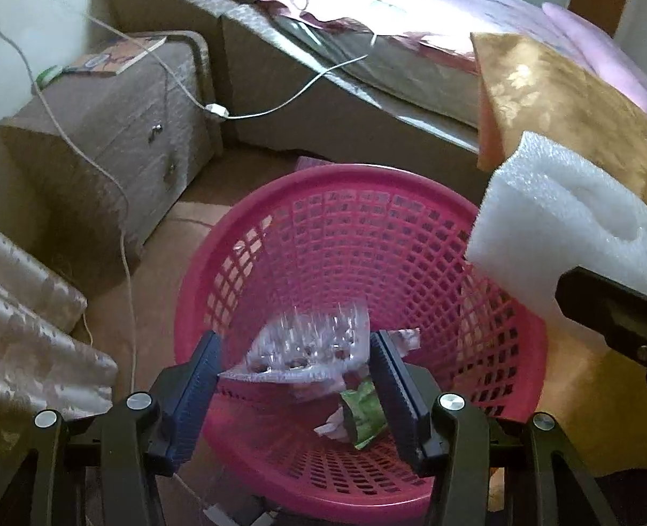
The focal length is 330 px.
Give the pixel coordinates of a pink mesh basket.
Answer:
[198, 276]

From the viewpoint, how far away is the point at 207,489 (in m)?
0.513

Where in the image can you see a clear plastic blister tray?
(310, 352)

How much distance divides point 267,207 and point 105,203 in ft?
1.812

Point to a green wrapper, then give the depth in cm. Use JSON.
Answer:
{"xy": [366, 413], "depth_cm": 26.0}

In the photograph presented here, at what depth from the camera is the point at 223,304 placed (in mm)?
190

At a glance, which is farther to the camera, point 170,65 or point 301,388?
point 170,65

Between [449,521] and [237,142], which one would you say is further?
[237,142]

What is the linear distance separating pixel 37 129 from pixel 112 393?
58.5cm

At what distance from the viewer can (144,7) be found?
1.915ft

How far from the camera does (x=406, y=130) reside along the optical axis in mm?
732

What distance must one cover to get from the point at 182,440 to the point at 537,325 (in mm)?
185

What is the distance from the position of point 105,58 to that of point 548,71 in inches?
34.99

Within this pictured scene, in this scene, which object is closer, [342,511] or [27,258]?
[342,511]

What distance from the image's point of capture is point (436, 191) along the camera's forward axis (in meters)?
0.209

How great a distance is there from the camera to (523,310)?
0.567 ft

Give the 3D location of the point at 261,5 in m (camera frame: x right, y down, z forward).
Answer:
(-0.141, -0.660, 0.644)

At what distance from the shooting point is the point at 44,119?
43.1cm

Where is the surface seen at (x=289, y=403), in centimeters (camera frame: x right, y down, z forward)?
(-2.9, 13.0, 28.5)

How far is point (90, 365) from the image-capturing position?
1.629ft

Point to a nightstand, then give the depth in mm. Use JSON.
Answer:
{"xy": [107, 137], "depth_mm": 508}

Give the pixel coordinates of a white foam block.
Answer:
[561, 222]
